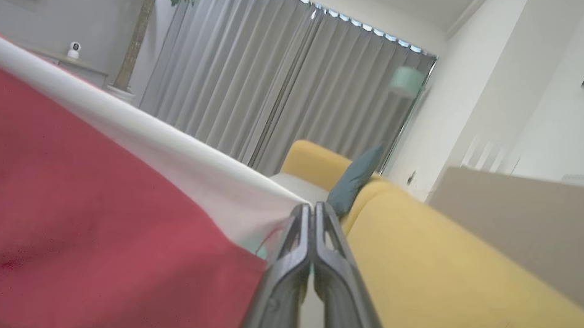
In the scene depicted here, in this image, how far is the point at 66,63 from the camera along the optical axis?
2.344m

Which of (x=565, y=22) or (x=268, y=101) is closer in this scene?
(x=565, y=22)

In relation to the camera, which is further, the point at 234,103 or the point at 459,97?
the point at 234,103

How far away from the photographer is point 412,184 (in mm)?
1960

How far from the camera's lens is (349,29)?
11.420ft

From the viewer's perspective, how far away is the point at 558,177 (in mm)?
1062

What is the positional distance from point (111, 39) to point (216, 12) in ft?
3.931

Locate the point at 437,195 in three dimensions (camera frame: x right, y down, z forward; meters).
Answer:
(0.727, 0.155, 1.471)

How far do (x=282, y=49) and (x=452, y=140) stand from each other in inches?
98.85

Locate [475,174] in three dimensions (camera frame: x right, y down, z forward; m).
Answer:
(0.735, 0.039, 1.172)

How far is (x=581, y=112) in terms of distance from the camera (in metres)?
1.105

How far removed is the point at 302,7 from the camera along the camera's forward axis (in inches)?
139.11

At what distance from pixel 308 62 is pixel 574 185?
3.170 metres

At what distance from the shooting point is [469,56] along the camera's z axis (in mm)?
2048

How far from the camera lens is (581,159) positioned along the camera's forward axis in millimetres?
991

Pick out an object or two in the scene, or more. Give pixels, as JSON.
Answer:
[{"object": "garment", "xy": [68, 201]}, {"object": "white band", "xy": [130, 127]}]

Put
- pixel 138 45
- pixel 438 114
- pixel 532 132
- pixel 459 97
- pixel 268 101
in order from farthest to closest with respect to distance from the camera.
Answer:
pixel 268 101 > pixel 138 45 > pixel 438 114 > pixel 459 97 > pixel 532 132

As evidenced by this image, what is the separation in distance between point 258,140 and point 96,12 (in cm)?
185.3
